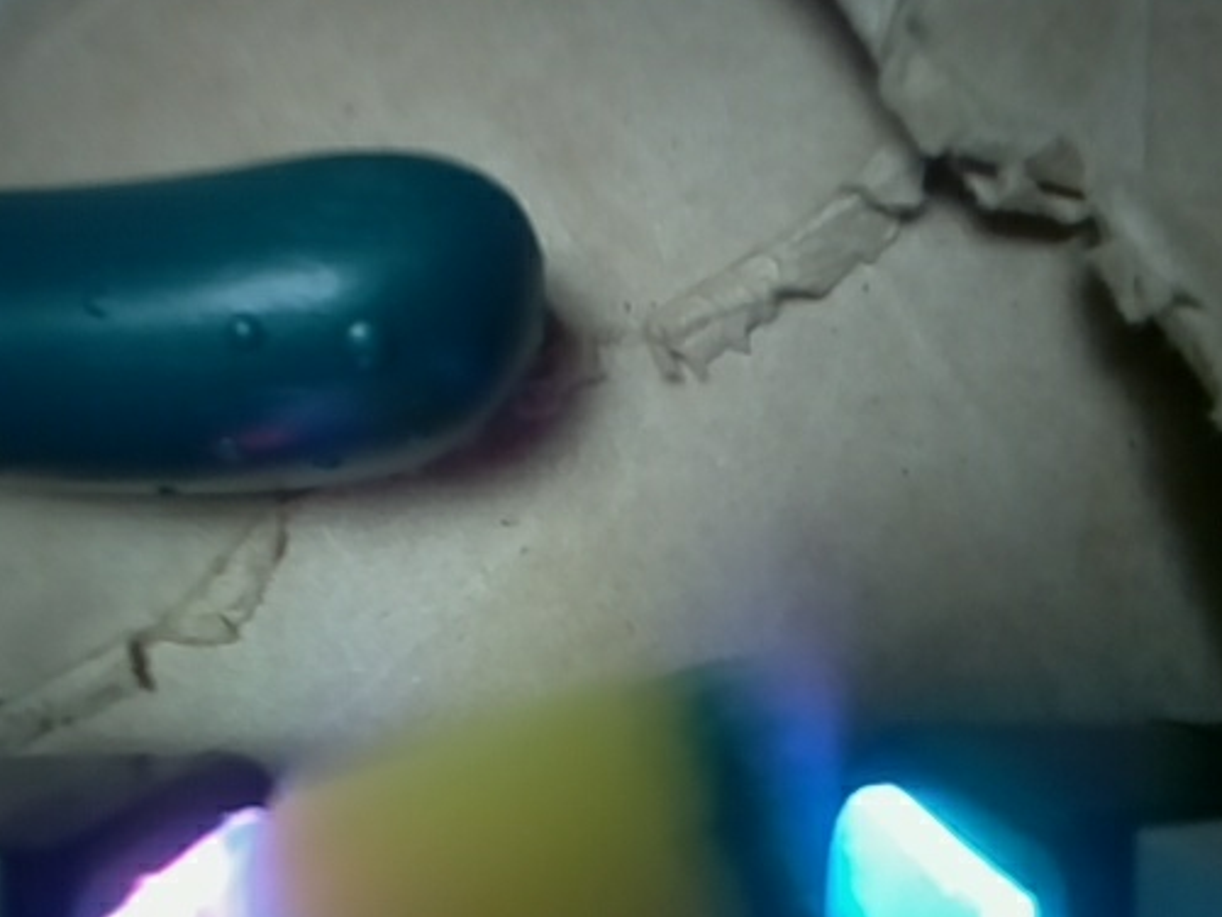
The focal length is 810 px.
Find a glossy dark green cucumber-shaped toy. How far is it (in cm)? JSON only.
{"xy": [157, 303], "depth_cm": 4.7}
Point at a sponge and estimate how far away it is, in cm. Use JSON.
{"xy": [520, 903], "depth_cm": 6.2}
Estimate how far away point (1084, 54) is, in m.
0.062
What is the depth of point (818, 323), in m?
0.064
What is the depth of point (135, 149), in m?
0.075
